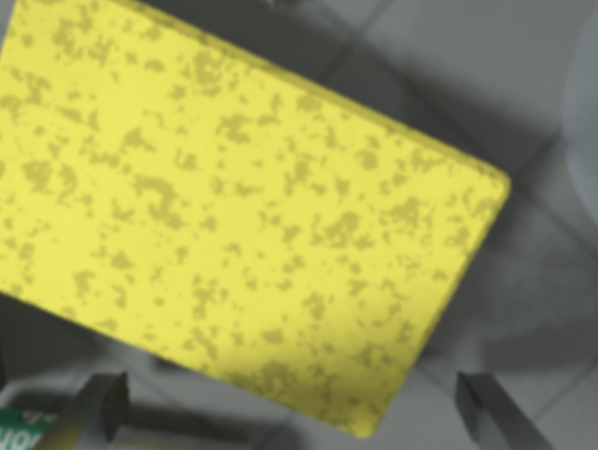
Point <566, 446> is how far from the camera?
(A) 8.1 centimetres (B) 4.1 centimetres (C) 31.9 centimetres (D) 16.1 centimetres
D

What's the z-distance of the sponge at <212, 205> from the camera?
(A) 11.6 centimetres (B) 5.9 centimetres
A

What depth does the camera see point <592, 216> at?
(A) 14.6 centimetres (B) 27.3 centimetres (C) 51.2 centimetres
A

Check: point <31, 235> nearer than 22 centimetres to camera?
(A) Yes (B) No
A

